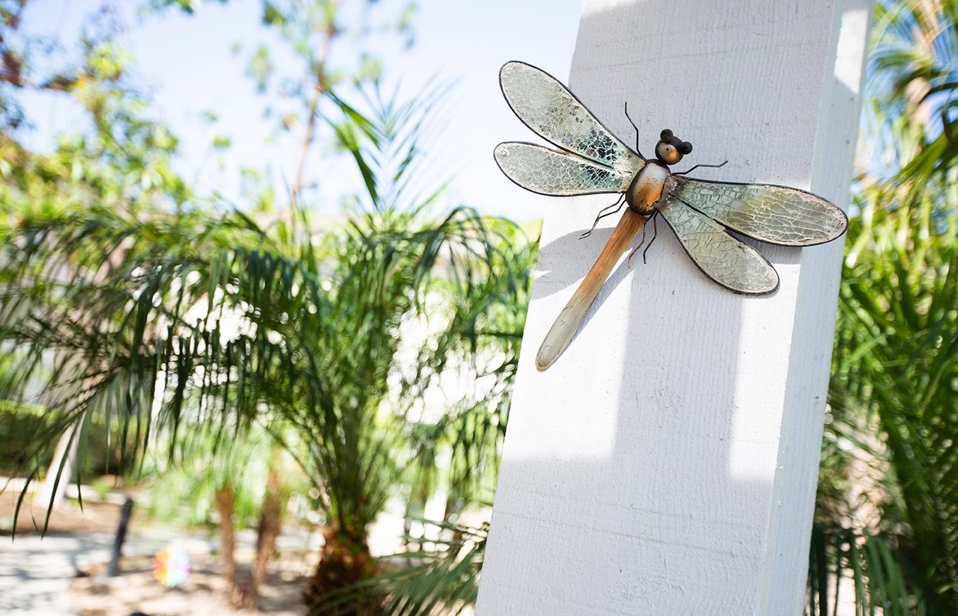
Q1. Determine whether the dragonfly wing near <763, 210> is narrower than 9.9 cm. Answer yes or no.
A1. yes

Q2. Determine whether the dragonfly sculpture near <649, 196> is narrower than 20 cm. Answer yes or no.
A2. no

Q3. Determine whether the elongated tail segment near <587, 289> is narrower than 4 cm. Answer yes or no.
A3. yes

